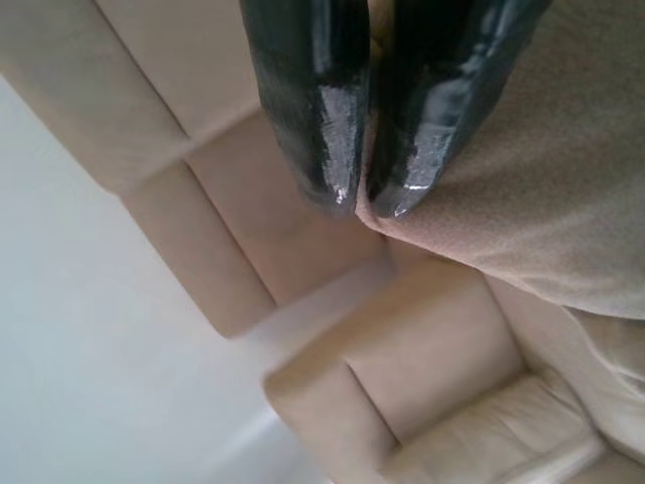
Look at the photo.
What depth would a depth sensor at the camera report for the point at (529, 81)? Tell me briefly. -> The point at (529, 81) sits about 8.2 centimetres away.
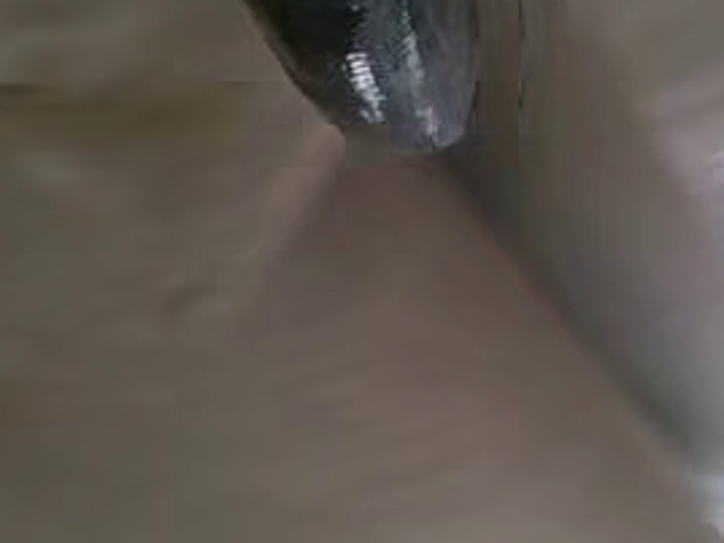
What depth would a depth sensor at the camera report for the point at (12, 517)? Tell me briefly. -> The point at (12, 517) sits about 87.3 centimetres away.
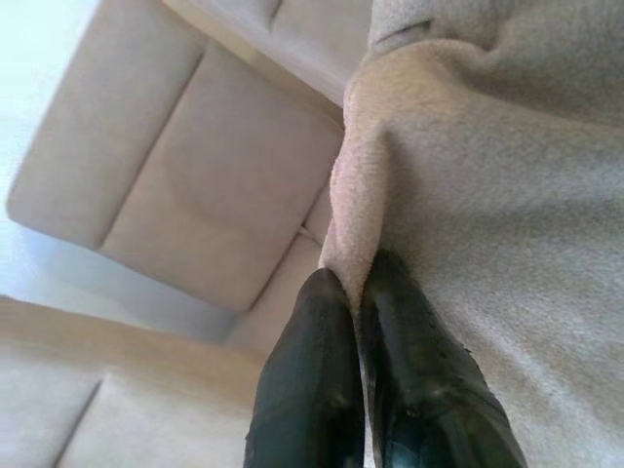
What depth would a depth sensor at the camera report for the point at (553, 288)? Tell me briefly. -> The point at (553, 288) sits about 8.5 centimetres away.
